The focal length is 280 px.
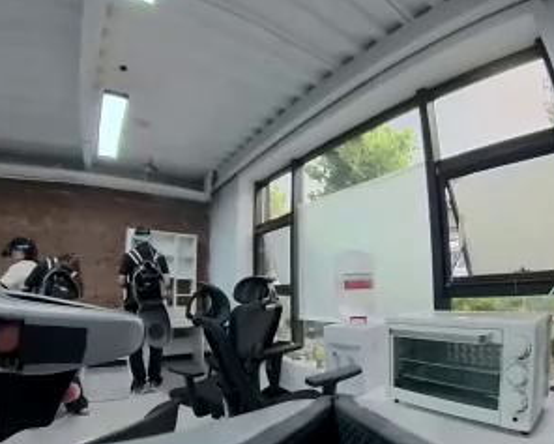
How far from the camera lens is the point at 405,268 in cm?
188.8

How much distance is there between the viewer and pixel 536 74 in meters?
1.240

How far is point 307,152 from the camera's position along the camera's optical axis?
3.137m

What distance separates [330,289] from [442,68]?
205.8 cm

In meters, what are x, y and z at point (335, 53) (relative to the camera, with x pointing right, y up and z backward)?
(0.418, 1.354, -2.088)

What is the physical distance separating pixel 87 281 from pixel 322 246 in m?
3.224

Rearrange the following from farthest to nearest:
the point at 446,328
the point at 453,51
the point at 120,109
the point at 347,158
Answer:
the point at 347,158
the point at 120,109
the point at 453,51
the point at 446,328

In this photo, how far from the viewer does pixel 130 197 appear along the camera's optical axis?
13.373 feet

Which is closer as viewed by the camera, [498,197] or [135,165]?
[498,197]

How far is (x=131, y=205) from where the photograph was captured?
4.069 m

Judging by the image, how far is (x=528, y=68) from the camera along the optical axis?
1285mm

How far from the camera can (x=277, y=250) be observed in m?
3.462

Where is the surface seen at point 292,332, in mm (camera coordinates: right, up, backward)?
(144, -1174, -2875)

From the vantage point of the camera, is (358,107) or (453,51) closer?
(453,51)

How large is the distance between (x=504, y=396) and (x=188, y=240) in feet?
13.856

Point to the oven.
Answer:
[468,366]

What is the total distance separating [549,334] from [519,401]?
0.219 meters

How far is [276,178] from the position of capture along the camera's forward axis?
12.250 feet
